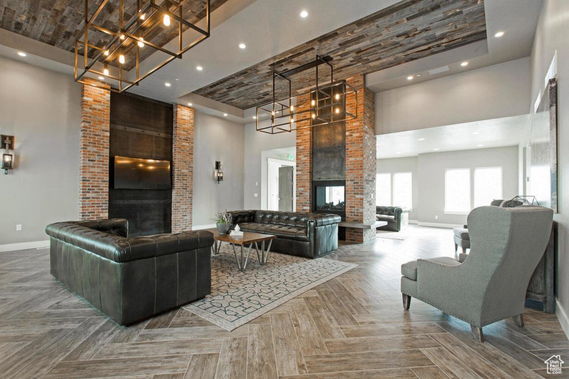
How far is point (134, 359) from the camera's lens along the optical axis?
185 centimetres

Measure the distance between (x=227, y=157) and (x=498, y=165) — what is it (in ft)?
28.0

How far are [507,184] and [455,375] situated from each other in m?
8.96

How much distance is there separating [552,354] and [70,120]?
783 cm

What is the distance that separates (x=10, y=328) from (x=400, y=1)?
522cm

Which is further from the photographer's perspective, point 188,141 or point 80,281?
point 188,141

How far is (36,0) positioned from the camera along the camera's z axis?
389 centimetres

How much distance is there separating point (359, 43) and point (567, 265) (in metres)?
4.16

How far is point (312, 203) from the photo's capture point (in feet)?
22.8

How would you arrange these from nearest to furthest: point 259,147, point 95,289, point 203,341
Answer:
point 203,341, point 95,289, point 259,147

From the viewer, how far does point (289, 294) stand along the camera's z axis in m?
3.07

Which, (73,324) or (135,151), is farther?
(135,151)

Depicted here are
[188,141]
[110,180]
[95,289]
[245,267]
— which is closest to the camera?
[95,289]

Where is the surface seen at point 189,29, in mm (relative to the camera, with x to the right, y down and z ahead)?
(-1548, -2600, 4484)

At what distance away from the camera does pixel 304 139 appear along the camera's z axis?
278 inches

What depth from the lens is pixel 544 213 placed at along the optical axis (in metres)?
2.11

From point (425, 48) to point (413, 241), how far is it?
4.17m

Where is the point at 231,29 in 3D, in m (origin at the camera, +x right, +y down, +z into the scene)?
(-0.77, -2.33, 4.02)

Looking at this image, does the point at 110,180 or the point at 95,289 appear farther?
the point at 110,180

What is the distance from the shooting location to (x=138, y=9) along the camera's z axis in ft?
7.56

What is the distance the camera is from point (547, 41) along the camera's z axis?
3025 millimetres

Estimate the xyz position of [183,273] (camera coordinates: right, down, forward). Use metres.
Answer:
(-0.97, 0.81, 2.64)

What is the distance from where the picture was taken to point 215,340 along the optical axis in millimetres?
2107
